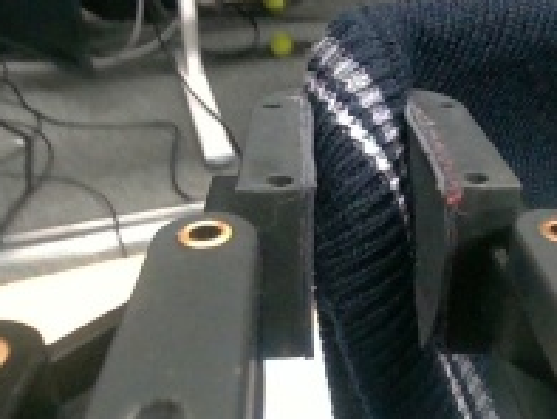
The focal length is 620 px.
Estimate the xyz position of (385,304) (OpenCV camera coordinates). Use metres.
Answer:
(0.019, 0.016, 0.105)

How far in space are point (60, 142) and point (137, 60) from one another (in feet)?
1.26

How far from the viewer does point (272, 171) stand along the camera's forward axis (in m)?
0.09

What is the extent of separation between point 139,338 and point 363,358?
54 mm

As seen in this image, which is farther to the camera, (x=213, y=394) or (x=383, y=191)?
(x=383, y=191)

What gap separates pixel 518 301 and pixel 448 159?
2.5 cm

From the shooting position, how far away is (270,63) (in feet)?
5.83

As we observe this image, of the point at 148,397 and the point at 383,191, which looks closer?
the point at 148,397

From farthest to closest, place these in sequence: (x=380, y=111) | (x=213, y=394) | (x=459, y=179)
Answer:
(x=380, y=111) > (x=459, y=179) > (x=213, y=394)

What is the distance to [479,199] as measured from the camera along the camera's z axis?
0.08 metres

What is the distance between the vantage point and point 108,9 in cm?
175.7

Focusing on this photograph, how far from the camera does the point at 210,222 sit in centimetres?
8.1

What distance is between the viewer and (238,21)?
1.94 metres

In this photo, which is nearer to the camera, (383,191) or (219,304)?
(219,304)

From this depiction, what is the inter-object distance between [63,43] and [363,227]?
5.126ft

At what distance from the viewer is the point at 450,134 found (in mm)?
98

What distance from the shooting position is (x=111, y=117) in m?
1.59

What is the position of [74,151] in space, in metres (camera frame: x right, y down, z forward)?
(-0.486, -0.142, 1.507)

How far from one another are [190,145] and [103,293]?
1.16 meters

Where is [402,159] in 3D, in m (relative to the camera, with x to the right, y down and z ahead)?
(0.022, -0.009, 0.107)

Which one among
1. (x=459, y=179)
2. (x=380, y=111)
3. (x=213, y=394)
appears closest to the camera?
(x=213, y=394)

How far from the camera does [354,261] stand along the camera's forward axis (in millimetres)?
105

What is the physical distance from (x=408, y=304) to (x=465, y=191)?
0.03m
